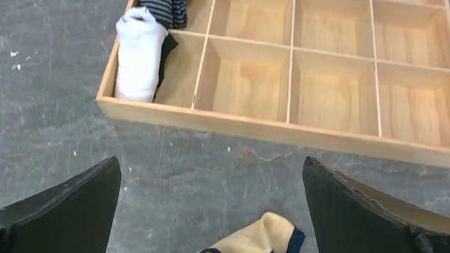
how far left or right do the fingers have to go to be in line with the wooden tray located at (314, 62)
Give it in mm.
Probably 133 millimeters to the right.
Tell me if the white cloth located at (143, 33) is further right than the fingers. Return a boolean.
false
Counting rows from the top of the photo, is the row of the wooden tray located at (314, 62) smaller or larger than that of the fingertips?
The row number is smaller for the wooden tray located at (314, 62).
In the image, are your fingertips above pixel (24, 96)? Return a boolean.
False.
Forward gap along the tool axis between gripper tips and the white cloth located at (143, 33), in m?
Approximately 0.231 meters.
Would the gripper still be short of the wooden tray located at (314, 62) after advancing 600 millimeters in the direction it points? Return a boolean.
false
